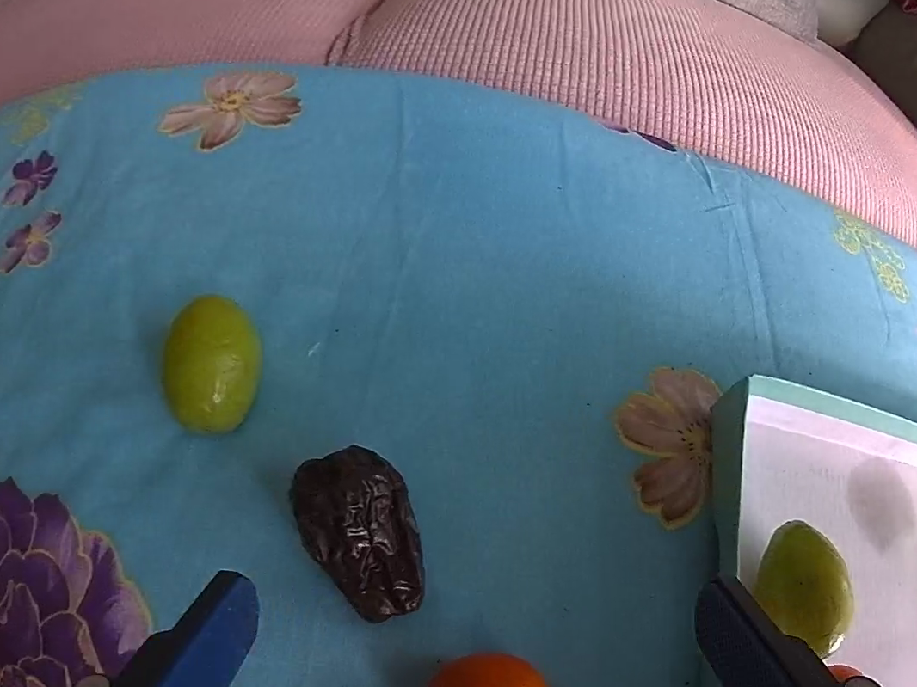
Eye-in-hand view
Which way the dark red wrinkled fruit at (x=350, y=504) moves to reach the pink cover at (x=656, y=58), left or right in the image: right.
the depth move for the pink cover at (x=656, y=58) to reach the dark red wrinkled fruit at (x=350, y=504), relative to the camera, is closer
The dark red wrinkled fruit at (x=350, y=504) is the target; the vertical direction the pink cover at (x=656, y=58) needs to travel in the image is down.
